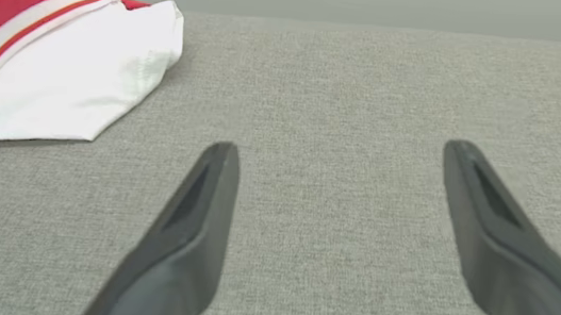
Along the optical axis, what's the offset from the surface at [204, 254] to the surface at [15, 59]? 0.229 m
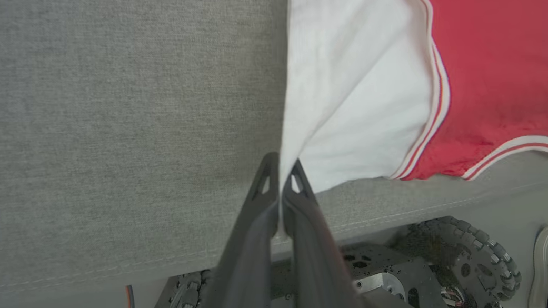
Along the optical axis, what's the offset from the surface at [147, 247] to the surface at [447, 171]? 0.051 m
